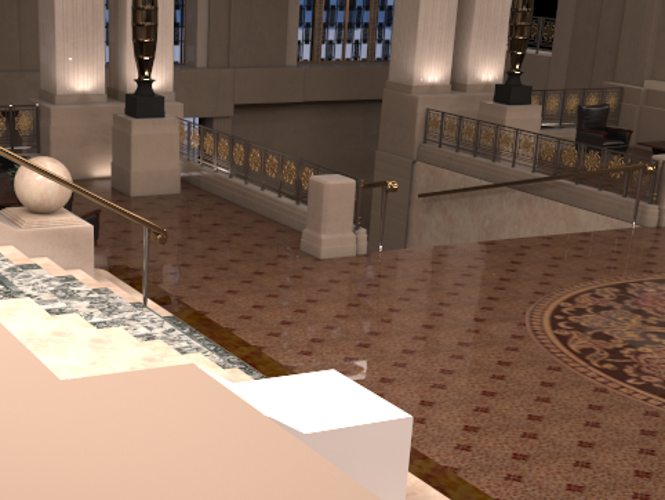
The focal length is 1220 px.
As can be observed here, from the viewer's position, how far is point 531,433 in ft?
28.1

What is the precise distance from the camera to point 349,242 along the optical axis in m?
13.3

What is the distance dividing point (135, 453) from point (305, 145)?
72.1 ft

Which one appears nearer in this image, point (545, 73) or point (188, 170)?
point (188, 170)

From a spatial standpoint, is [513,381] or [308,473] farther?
[513,381]

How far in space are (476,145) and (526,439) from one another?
10504 mm

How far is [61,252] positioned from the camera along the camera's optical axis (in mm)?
10386

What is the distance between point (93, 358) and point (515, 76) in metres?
13.4

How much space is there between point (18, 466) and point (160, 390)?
117 cm

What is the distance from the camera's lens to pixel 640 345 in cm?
1077

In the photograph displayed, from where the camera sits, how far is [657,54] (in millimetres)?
22044

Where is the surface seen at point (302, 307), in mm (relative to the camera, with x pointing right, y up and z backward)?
(-274, -529, -11328)

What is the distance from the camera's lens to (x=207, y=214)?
15.0 m

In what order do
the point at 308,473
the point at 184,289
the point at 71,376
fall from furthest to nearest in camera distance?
the point at 184,289
the point at 71,376
the point at 308,473

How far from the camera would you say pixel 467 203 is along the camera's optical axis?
18.6 metres

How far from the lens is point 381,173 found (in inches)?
802

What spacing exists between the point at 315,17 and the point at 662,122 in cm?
849

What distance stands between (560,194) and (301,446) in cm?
1187

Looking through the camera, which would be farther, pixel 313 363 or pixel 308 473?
pixel 313 363

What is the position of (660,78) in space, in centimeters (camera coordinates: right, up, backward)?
(553, 282, -2202)

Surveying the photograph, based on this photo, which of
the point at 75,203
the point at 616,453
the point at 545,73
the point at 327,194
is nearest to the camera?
the point at 616,453

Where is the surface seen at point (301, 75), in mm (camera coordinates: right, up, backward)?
(-671, 3516, -25942)

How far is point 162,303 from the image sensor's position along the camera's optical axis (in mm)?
11209
